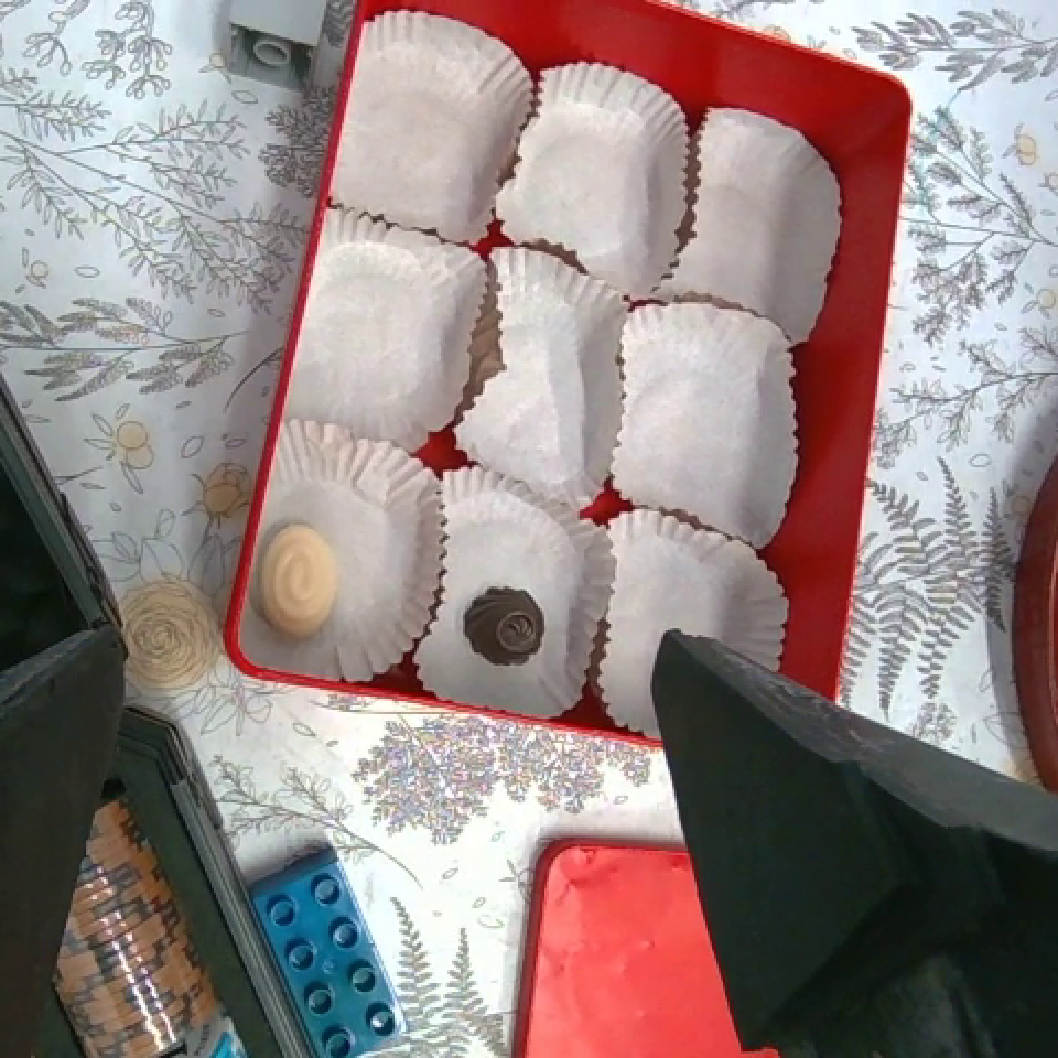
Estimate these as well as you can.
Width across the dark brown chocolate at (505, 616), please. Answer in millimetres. About 28 millimetres, judging by the image.
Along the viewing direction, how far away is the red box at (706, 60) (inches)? I'd say 13.7 inches.
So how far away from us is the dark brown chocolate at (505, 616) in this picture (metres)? Somewhere near 0.337 metres.
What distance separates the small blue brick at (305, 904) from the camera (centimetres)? Approximately 31.7 centimetres.
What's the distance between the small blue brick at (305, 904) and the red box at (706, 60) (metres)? I get 0.334 metres.
